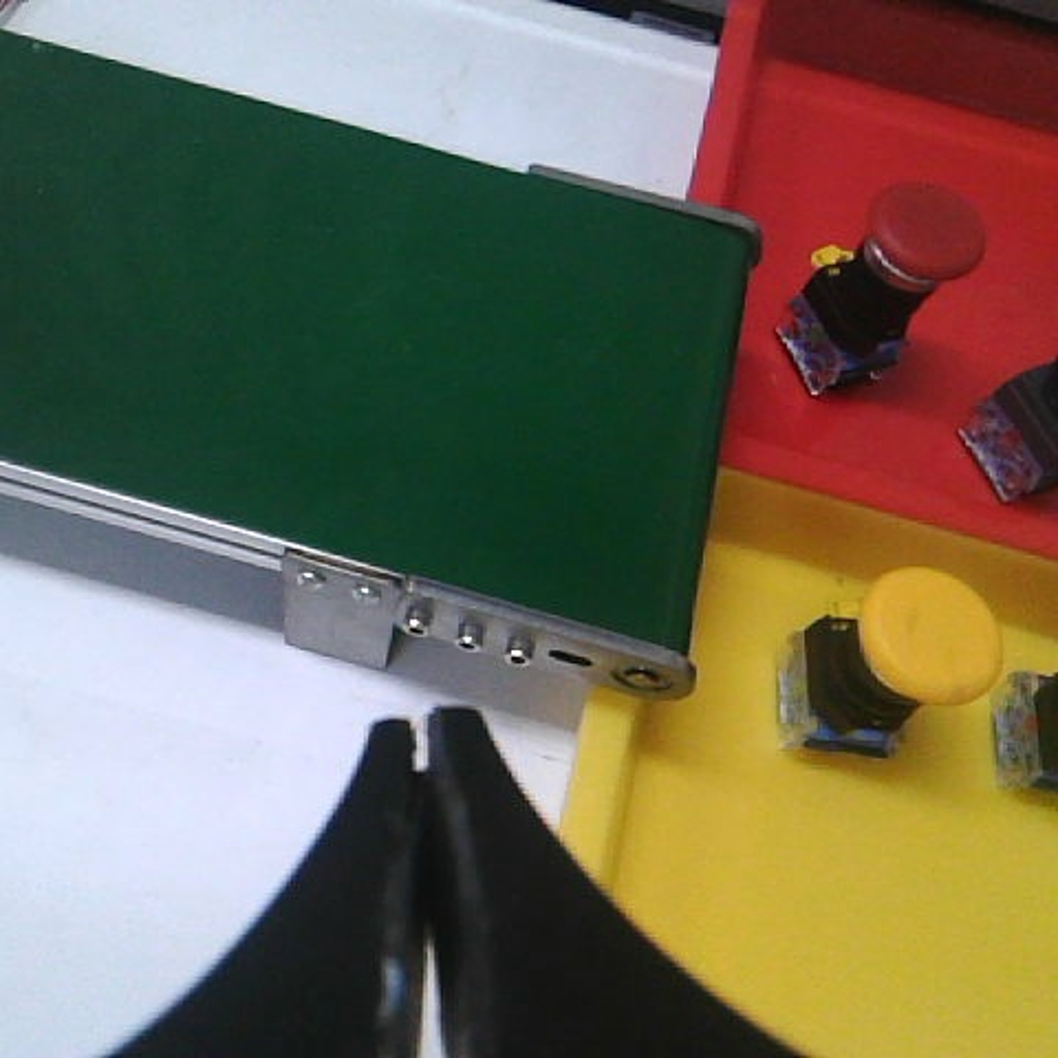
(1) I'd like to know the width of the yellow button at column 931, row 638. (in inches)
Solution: About 1.4 in
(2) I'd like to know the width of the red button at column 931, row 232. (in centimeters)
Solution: About 3.6 cm
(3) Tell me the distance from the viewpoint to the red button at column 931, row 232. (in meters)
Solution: About 0.344 m
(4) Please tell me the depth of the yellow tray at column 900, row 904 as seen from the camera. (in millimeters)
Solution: About 324 mm
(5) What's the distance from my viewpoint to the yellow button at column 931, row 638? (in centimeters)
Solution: About 28.4 cm
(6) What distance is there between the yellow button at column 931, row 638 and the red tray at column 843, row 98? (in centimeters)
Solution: About 29.2 cm
